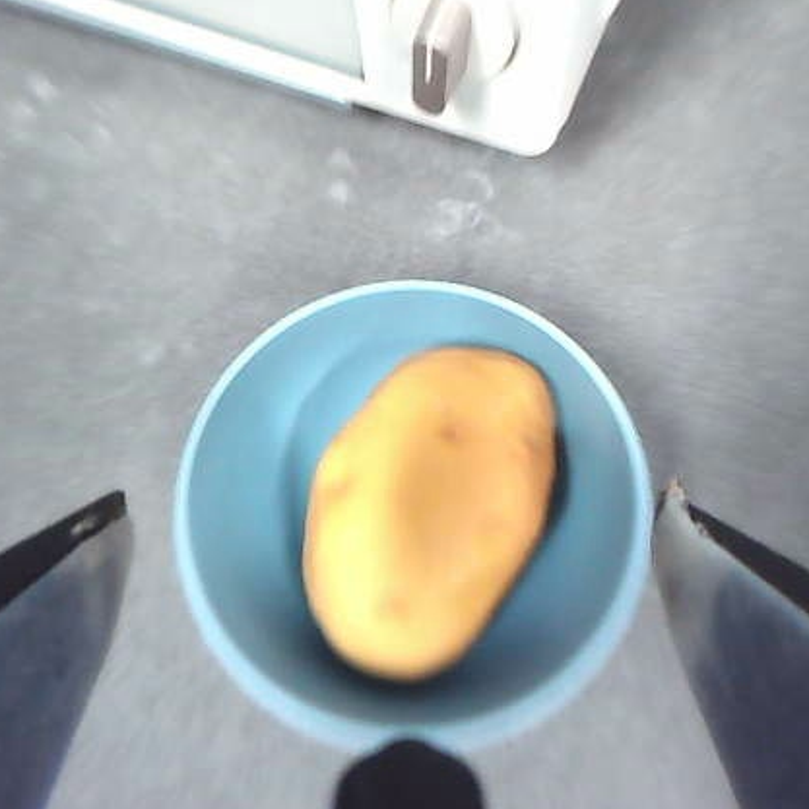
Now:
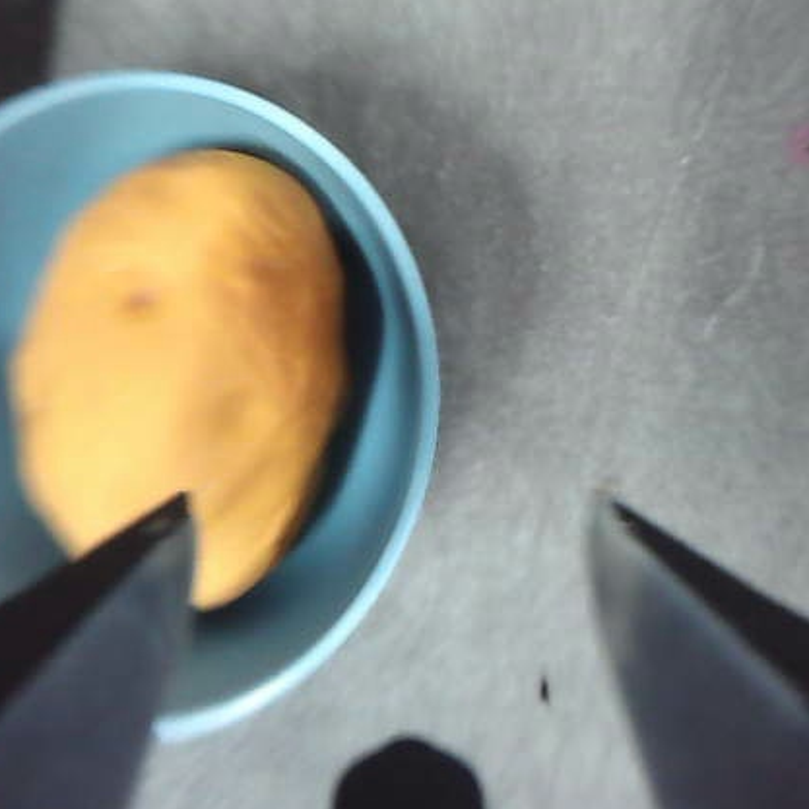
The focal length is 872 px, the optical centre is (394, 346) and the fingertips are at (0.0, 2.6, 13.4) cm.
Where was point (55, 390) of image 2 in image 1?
[364, 476]
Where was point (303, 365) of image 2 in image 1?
[536, 515]
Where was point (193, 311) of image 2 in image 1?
[486, 452]
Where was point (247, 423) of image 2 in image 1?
[494, 542]
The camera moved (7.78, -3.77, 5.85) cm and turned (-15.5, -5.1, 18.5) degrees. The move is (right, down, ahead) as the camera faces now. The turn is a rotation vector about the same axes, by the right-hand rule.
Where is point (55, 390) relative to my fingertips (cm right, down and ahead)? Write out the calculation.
In image 1: (364, 476)
Lens distortion: small
Without the rotation = (364, 476) rotated by (15.5, 5.1, -18.5) degrees = (446, 233)
Parallax in x = 446 - 55 = 391 px
Pixels from centre = 446 - 394 = 52 px
Depth = (focal length * move right - pixels from centre * move ahead) / parallax = (872 * 7.78 - 52 * 5.85) / 391 = (6784.16 - 304.2) / 391 = 6479.96 / 391 = 16.6 cm
Right of the camera = (x - centre x) * depth / focal length = (55 - 394) * 16.6 / 872 = -6.5 cm
Down from the camera = (y - centre y) * depth / focal length = (390 - 346) * 16.6 / 872 = 0.8 cm
Offset = (right, down, depth) - fingertips = (-6.5, 0.8, 16.6) - (0.0, 2.6, 13.4) = (-6.5, -1.8, 3.2) cm
Is that point where the fingertips would close? no
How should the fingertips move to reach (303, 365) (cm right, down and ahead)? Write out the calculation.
In image 1: (536, 515)
Lens distortion: small
Without the rotation = (536, 515) rotated by (15.5, 5.1, -18.5) degrees = (624, 215)
Parallax in x = 624 - 303 = 321 px
Pixels from centre = 624 - 394 = 230 px
Depth = (focal length * move right - pixels from centre * move ahead) / parallax = (872 * 7.78 - 230 * 5.85) / 321 = (6784.16 - 1345.5) / 321 = 5438.66 / 321 = 16.9 cm
Right of the camera = (x - centre x) * depth / focal length = (303 - 394) * 16.9 / 872 = -1.8 cm
Down from the camera = (y - centre y) * depth / focal length = (365 - 346) * 16.9 / 872 = 0.4 cm
Offset = (right, down, depth) - fingertips = (-1.8, 0.4, 16.9) - (0.0, 2.6, 13.4) = (-1.8, -2.2, 3.5) cm
Is that point where the fingertips would close? no
